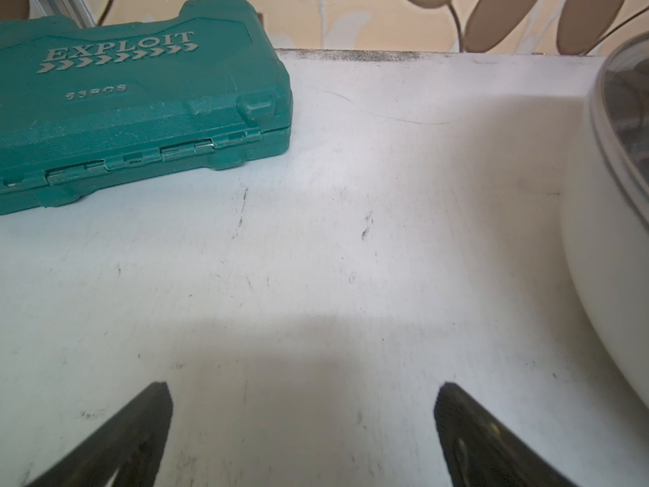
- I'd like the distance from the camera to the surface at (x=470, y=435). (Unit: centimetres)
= 8.0
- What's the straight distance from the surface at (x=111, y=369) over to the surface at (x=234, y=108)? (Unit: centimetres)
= 16.8
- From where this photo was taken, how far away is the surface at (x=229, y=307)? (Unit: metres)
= 0.162
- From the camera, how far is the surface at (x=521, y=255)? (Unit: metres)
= 0.198
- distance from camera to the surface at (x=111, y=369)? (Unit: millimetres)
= 138
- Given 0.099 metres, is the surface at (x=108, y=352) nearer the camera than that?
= no
